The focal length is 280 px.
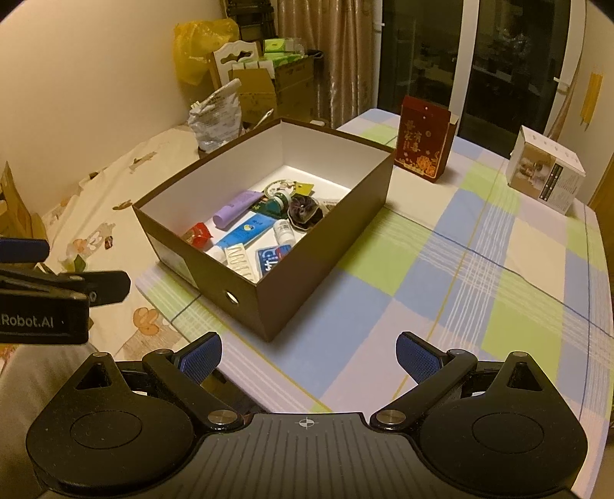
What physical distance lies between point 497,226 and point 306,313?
0.42 metres

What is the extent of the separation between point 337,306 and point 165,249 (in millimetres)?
251

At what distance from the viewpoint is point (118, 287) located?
14.0cm

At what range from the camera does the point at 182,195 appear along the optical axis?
422mm

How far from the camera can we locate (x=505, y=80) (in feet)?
4.67

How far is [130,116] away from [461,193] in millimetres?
1664

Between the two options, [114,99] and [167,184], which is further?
[114,99]

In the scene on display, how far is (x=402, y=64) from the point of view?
2.10 metres

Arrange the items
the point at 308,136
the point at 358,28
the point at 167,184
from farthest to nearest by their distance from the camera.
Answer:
the point at 358,28
the point at 308,136
the point at 167,184

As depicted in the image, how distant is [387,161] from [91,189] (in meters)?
1.47

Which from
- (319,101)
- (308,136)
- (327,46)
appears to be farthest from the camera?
(319,101)

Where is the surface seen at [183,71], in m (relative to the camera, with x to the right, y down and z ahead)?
(-0.679, -1.111, 1.257)

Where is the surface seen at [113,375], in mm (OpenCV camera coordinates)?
(-55, 32, 65)

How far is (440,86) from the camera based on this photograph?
86.52 inches

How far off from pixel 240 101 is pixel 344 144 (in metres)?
1.01

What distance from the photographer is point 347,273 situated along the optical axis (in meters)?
0.42

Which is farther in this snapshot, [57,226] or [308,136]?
[57,226]

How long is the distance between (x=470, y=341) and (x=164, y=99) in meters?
1.84

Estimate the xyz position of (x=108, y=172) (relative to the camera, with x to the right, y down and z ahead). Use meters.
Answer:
(-1.069, -0.513, 1.253)

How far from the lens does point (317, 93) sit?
1.63 m

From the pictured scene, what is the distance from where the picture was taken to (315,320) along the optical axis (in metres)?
0.37

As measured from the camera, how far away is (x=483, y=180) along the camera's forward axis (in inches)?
22.59

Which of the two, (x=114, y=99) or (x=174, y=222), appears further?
(x=114, y=99)
